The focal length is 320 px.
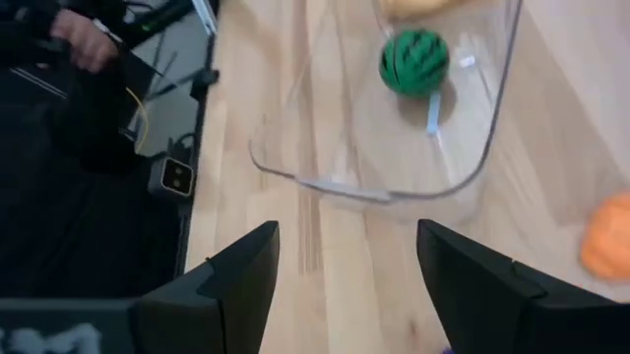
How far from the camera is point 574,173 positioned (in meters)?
0.232

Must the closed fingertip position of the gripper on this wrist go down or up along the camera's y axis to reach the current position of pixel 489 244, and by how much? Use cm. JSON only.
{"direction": "down", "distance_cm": 3.2}

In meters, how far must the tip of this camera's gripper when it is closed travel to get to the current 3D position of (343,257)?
0.191

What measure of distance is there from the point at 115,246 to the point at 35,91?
174.8 cm

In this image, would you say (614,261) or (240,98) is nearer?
(614,261)

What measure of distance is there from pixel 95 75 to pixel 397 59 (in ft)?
1.943

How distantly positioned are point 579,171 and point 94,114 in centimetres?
82.8

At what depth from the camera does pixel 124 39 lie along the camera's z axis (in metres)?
0.685

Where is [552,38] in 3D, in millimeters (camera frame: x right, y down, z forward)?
(208, -123, 277)

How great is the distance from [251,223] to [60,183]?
1.692 feet

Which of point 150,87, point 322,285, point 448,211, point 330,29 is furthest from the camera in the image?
point 150,87

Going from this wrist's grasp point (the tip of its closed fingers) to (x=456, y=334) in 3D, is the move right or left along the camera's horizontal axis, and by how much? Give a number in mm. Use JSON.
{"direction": "right", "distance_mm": 25}

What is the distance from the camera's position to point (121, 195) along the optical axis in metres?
0.718

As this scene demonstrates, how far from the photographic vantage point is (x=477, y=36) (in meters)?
0.313

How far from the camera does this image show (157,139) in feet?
6.793

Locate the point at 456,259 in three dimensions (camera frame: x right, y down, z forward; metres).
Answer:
(0.035, 0.020, 0.079)

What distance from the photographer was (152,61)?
2569 millimetres

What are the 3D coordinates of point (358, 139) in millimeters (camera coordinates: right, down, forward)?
(44, -41, 333)

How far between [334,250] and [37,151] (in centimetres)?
67.2

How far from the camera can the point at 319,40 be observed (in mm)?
423

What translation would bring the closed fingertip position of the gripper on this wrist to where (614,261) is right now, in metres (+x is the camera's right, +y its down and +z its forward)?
(0.165, 0.030, 0.077)

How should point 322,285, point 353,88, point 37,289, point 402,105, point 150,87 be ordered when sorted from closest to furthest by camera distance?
point 322,285 < point 402,105 < point 353,88 < point 37,289 < point 150,87

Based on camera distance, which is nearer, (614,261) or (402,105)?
(614,261)

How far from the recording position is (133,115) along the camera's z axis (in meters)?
2.289

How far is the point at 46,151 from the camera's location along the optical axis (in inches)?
25.29

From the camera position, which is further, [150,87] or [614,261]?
[150,87]

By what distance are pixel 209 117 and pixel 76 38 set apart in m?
0.278
